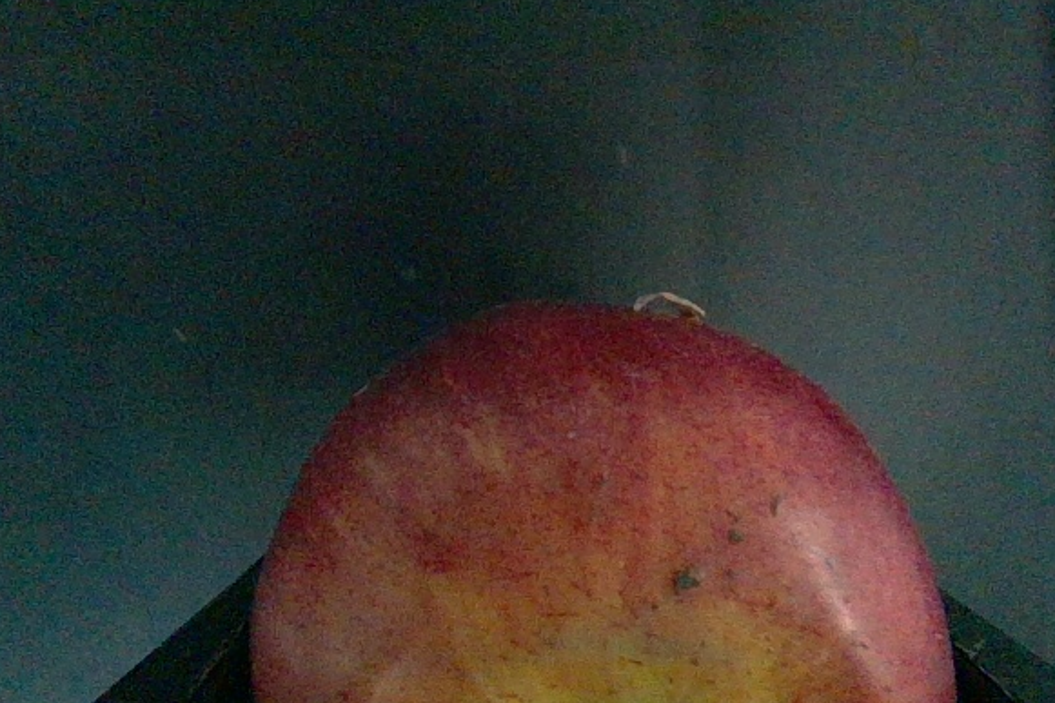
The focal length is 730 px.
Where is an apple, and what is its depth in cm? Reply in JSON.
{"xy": [601, 582], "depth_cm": 5.8}
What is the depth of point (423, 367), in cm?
6.9
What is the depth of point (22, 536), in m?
0.181
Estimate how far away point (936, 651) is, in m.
0.066
